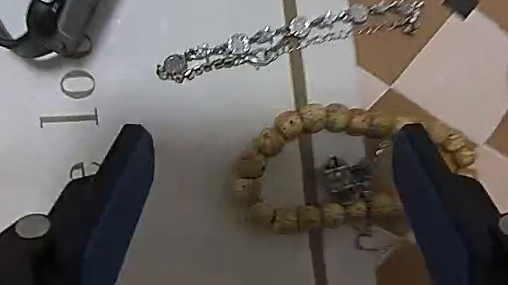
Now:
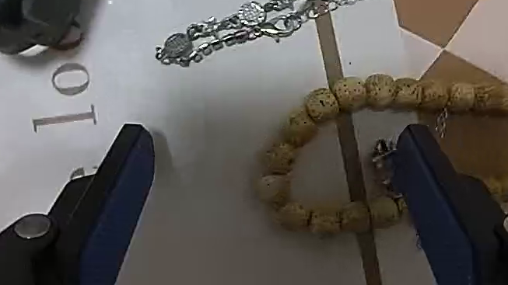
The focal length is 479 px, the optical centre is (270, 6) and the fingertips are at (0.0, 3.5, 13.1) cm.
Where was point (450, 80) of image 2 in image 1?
[394, 113]
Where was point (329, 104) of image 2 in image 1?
[296, 124]
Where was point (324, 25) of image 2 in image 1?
[296, 59]
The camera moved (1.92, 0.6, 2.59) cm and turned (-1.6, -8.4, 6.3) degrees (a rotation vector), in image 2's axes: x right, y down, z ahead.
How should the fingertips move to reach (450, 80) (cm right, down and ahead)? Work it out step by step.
Match in image 1: (394, 113)
Lens distortion: too large to triangulate
Estimated depth ≈ 13.8 cm
Right of the camera ≈ 5.5 cm
Down from the camera ≈ 2.3 cm
From the fingertips = (right, down, depth) - fingertips = (5.5, 2.3, 13.8) - (0.0, 3.5, 13.1) = (5.5, -1.2, 0.7) cm
Is that point where the fingertips would close? no
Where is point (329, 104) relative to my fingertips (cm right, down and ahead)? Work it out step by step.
Match in image 1: (296, 124)
Lens distortion: small
Corrected for the turn = (296, 124) rotated by (1.6, 8.4, -6.3) degrees = (379, 105)
Shift in x = 379 - 329 = 50 px
Pixels from centre = 379 - 270 = 109 px
Depth = (focal length × move right - pixels from centre × move ahead) / shift = (479 × 1.92 - 109 × 2.59) / 50 = (919.68 - 282.31) / 50 = 637.37 / 50 = 12.7 cm
Right of the camera = (x - centre x) × depth / focal length = (329 - 270) × 12.7 / 479 = 1.6 cm
Down from the camera = (y - centre y) × depth / focal length = (104 - 6) × 12.7 / 479 = 2.6 cm
From the fingertips = (right, down, depth) - fingertips = (1.6, 2.6, 12.7) - (0.0, 3.5, 13.1) = (1.6, -0.9, -0.4) cm
Is that point where the fingertips would close? yes
